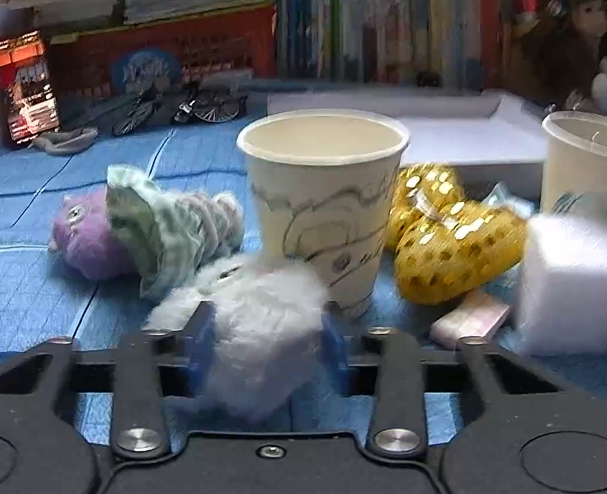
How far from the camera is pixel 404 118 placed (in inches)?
19.56

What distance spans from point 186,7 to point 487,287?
50.9 cm

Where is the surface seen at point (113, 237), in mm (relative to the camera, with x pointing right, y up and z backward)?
(-106, 4, -230)

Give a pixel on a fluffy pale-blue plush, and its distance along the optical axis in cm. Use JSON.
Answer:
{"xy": [256, 317], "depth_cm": 14.1}

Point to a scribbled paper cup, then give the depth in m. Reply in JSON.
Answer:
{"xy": [324, 200], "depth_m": 0.174}

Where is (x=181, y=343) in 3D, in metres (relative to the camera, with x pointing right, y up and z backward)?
(-0.030, -0.024, -0.104)

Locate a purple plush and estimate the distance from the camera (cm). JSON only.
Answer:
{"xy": [85, 240], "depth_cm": 23.0}

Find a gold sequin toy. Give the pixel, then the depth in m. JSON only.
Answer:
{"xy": [444, 236], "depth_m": 0.213}

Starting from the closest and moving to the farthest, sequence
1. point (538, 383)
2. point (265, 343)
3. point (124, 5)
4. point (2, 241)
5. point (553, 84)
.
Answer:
point (538, 383) < point (265, 343) < point (2, 241) < point (124, 5) < point (553, 84)

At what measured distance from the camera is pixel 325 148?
0.226m

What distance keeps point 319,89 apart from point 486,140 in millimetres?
253

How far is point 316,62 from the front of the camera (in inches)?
23.52

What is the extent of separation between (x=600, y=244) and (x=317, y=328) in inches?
5.39

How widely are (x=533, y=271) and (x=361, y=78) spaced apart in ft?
1.752

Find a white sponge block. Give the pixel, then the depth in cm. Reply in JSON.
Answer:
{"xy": [579, 282], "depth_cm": 16.1}

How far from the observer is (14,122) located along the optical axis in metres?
0.479

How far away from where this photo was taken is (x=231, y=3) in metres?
0.512

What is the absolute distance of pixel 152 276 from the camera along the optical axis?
203 mm

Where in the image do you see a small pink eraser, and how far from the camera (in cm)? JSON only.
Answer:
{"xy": [468, 317], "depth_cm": 19.7}

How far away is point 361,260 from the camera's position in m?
0.200

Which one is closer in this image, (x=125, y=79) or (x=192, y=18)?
(x=192, y=18)

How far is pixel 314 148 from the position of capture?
22.6 centimetres

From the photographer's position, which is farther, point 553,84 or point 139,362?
point 553,84
